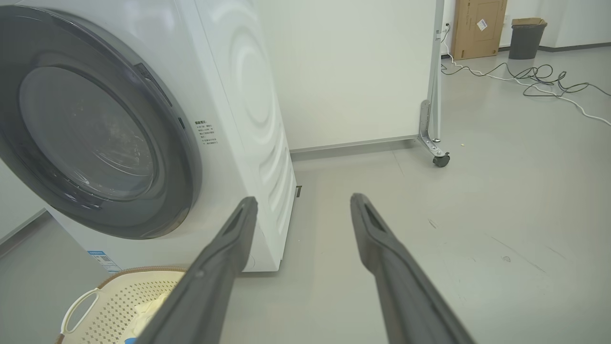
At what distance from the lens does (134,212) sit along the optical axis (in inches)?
20.86

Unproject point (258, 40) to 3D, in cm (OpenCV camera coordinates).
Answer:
(-12.1, -35.2, 62.0)

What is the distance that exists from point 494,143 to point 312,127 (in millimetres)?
814

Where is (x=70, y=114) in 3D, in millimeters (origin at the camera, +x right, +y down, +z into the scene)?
(-492, -123, 476)

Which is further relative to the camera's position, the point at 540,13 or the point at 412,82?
the point at 540,13

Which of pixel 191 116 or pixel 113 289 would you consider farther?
pixel 113 289

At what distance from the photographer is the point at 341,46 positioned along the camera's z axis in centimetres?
90.9

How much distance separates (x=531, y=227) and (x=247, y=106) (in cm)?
83.9

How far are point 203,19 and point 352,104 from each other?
0.763 m

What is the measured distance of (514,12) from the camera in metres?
2.371

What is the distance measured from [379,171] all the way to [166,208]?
2.658 feet

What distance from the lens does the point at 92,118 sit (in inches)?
18.94

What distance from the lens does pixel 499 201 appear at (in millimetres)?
750

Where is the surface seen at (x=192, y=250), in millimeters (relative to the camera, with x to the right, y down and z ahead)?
(-300, 207, 629)

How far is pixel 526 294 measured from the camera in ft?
1.670

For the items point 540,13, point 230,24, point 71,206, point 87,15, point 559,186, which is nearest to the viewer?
point 87,15

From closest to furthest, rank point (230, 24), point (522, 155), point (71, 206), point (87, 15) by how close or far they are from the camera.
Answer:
1. point (87, 15)
2. point (230, 24)
3. point (71, 206)
4. point (522, 155)

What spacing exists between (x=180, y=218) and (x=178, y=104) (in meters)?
0.242

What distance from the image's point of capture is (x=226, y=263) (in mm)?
79

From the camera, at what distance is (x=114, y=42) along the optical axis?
348 millimetres

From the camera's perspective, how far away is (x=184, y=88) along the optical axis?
387 mm

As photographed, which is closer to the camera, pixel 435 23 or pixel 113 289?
pixel 113 289

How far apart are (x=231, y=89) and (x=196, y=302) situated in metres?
0.452
